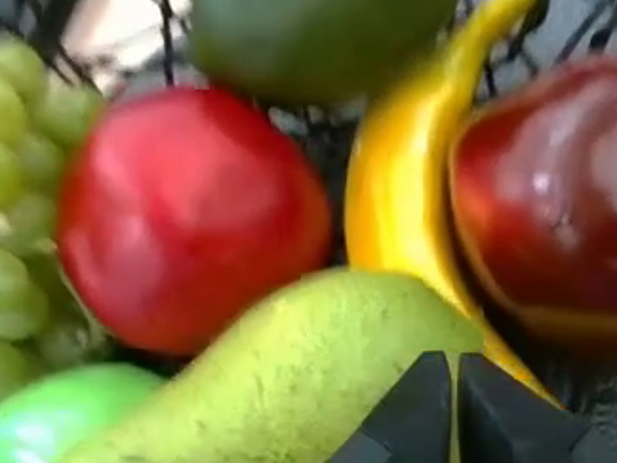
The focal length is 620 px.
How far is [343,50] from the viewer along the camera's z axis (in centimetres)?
17.0

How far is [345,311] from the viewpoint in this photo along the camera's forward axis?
0.418 ft

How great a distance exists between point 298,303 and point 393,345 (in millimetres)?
23

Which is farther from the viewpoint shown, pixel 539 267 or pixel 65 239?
pixel 65 239

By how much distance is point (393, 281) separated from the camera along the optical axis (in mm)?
136

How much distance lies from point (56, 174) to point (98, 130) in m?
0.025

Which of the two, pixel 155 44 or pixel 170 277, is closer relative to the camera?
pixel 170 277

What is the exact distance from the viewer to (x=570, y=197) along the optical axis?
129 mm

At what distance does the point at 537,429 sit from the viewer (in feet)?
0.229

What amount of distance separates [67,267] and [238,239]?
5.2cm

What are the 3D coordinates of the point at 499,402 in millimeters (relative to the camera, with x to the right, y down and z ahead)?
(26, 23, 79)

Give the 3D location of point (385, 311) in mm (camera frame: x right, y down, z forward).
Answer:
(16, 17, 127)

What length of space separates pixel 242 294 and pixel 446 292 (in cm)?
5.5

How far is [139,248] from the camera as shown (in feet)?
0.542

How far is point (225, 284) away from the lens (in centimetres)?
16.8

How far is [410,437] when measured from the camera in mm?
69

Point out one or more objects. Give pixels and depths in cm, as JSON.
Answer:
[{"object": "smooth green toy pear", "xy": [280, 404], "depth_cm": 11.5}]
